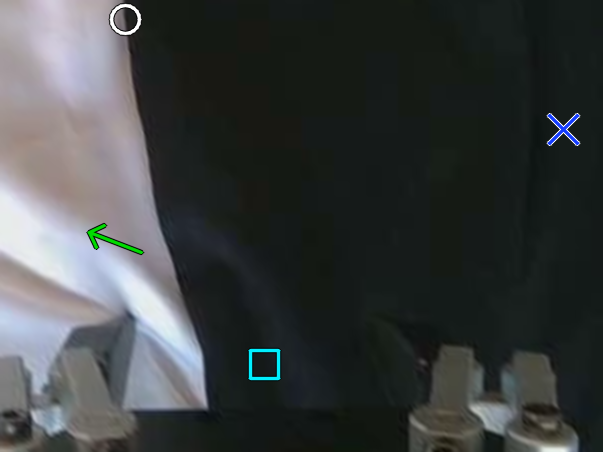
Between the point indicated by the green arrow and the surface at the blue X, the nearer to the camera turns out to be the point indicated by the green arrow.
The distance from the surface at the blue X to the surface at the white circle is 6.3in.
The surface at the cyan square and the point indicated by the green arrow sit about 2.5in from each other.
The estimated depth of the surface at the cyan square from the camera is 8.9in.
